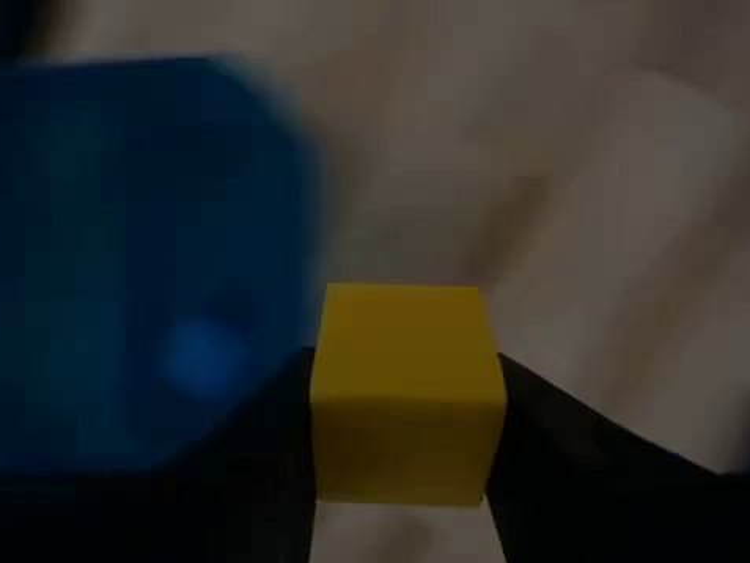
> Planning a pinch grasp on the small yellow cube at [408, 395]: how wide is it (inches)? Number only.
1.2
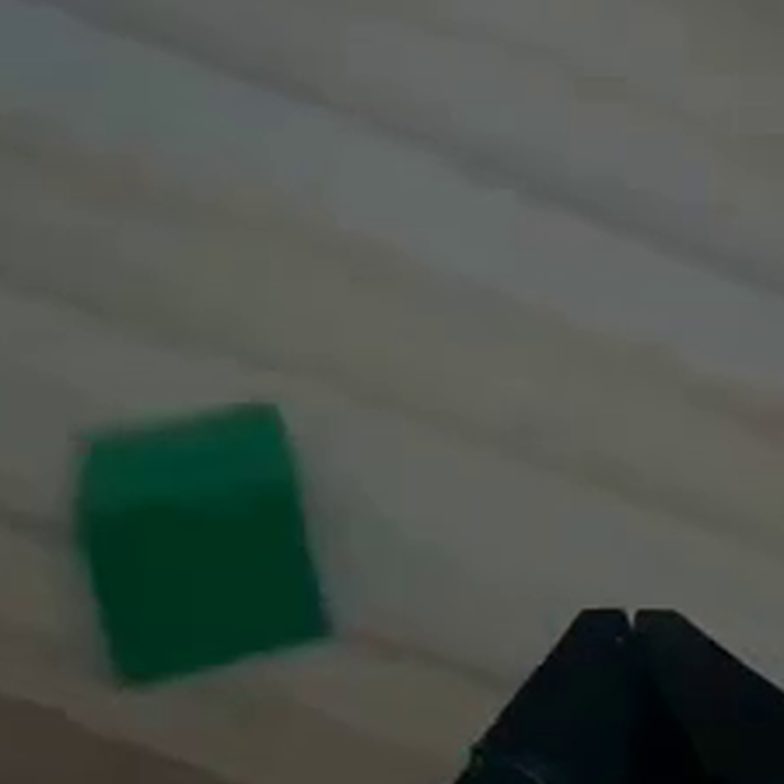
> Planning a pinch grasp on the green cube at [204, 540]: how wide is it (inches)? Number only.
1.3
